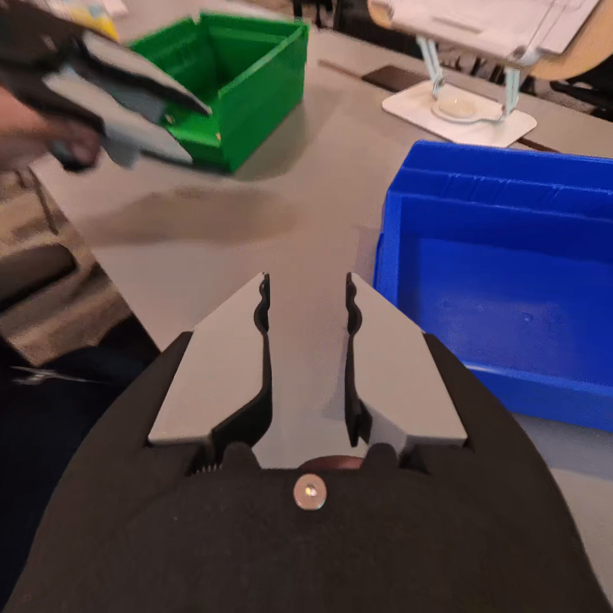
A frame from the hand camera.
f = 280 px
1. Find the depth of the point at 367,111. Give it in centimeters. Round it. Leave out the unit.
49
2. Find the depth of the point at 408,226. Give it in centimeters. Round it. Leave out the unit.
32
3. Find the depth of the point at 422,238. Give it in centimeters. Round it. Leave out the unit.
32
4. Find the depth of the point at 60,600. Give it in centimeters. Round it. Leave out the unit.
4
5. Find the depth of the point at 117,262. Give it in centimeters. Round it. Leave out the unit.
31
6. Find the depth of the point at 200,20. Give it in centimeters. Round it. Leave out the unit.
48
